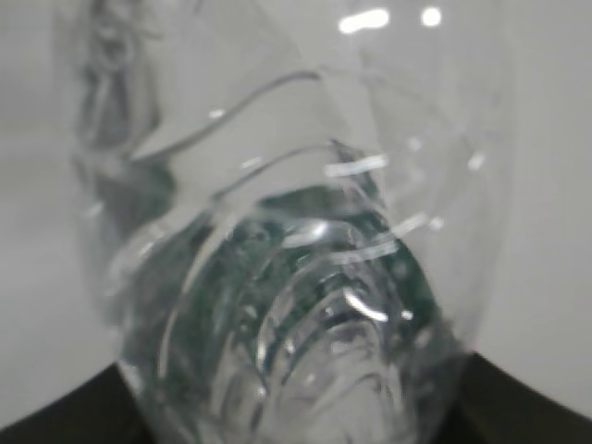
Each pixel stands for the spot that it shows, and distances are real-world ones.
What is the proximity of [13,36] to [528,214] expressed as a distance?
397 mm

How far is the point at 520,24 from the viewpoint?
387mm

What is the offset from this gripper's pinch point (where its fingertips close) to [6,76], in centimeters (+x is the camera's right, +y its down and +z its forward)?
(-13.2, -8.4, 8.7)

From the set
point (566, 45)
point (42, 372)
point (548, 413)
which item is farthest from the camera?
point (566, 45)

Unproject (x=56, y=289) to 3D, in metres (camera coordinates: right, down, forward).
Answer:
(-0.112, 0.039, 0.213)

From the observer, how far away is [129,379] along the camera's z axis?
0.251 ft

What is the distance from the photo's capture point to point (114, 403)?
0.069 metres

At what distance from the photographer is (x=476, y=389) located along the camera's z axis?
0.235ft

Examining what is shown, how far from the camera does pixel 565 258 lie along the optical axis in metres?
0.411

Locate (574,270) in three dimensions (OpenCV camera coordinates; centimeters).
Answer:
(24.9, 5.9, 41.2)

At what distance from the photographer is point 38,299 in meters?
0.205

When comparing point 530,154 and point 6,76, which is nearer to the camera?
point 6,76

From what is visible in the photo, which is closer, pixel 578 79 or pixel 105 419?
pixel 105 419

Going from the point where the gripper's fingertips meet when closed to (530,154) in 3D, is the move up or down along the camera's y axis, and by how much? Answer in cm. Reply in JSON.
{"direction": "up", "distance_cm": 7.0}

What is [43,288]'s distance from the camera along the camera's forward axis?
208 millimetres

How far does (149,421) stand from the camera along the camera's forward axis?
7.1 centimetres

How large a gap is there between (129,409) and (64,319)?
0.170m

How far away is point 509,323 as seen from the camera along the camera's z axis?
1.354 ft

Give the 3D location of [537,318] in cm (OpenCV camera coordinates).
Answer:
(21.8, 10.3, 41.7)

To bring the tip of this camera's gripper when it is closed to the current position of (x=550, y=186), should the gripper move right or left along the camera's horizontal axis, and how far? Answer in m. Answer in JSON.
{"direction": "right", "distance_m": 0.224}

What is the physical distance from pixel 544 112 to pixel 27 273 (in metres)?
0.400

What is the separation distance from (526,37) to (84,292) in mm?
388

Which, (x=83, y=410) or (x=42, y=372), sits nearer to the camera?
(x=83, y=410)

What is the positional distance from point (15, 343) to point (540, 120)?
0.409 m

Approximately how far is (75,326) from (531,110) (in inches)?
14.99

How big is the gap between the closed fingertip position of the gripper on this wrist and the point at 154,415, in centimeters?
5.3

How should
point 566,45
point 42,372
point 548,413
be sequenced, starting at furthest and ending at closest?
point 566,45
point 42,372
point 548,413
